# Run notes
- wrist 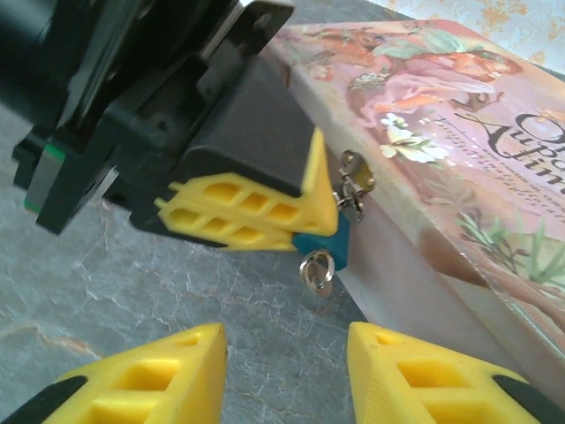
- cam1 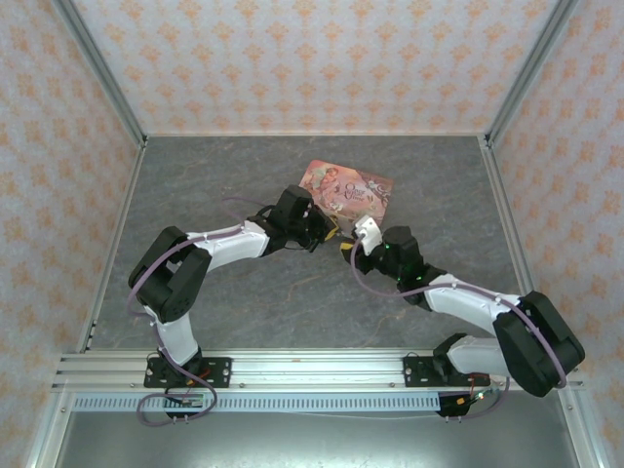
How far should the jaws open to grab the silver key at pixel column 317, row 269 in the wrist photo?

14 mm

